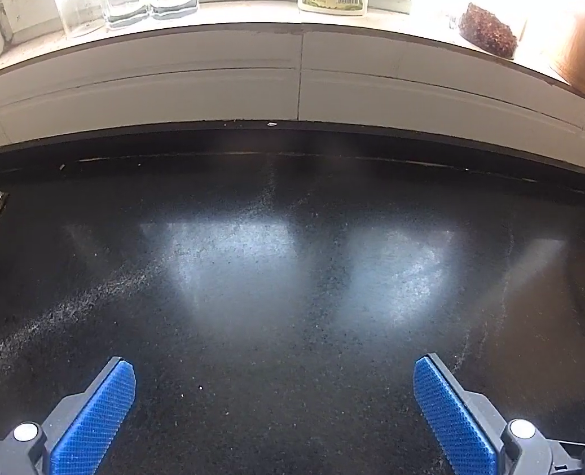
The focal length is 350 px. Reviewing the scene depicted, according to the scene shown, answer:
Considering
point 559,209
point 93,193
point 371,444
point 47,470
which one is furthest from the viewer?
point 559,209

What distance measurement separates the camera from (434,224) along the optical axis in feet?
1.27

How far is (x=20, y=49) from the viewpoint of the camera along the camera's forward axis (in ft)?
1.06

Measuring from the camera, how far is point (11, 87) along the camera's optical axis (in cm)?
31.9

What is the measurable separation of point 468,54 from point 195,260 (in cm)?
38.8

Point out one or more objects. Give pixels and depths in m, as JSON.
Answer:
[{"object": "black speckled countertop", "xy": [270, 262], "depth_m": 0.344}]

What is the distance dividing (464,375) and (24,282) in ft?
1.57

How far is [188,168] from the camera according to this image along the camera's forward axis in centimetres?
41.7

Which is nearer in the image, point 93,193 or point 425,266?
point 425,266

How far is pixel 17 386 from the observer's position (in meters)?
0.24

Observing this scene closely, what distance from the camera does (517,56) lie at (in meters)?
0.34

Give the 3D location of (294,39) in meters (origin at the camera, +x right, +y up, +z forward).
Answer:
(0.005, 0.213, 0.330)

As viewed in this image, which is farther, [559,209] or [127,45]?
[559,209]

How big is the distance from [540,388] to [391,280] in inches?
8.30

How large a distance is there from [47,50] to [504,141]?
2.044ft

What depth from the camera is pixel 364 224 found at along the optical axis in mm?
380

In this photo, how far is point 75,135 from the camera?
40.1 cm

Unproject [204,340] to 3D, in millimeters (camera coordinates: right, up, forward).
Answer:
(-78, -91, 292)
